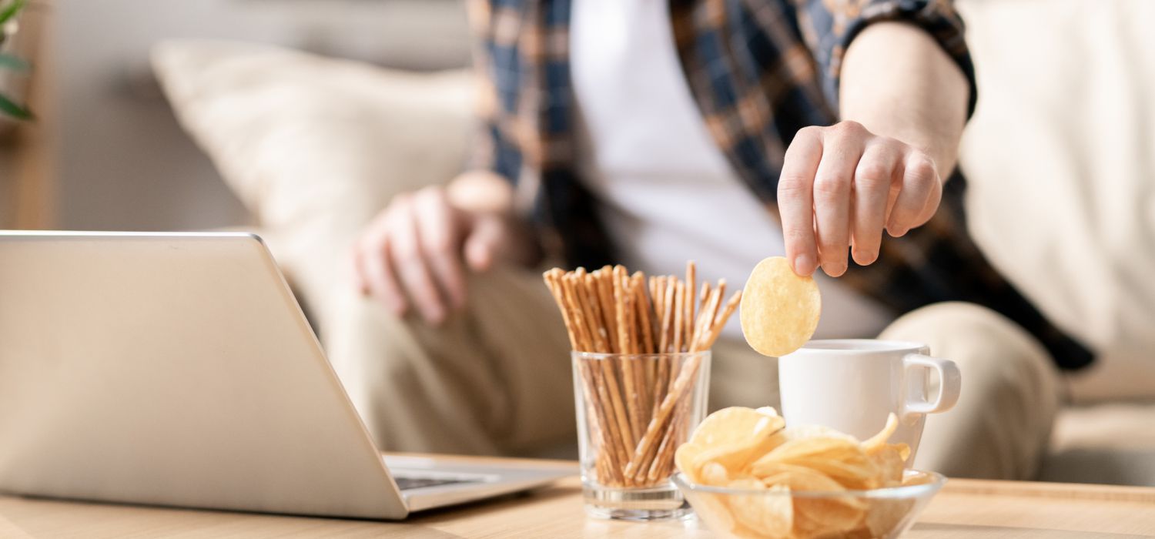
the pretzel stick located at (577, 345) distance to camera: 0.98 m.
distant one of the glass tumbler located at (635, 428), the sofa cushion located at (314, 140): The sofa cushion.
the white ceramic mug located at (866, 386) distance to camera: 0.94 m.
the potato chip located at (824, 460) camera depth: 0.81 m.
lens-to-surface at (7, 194) distance: 2.39 m.
lens-to-surface at (333, 192) distance: 1.99 m.
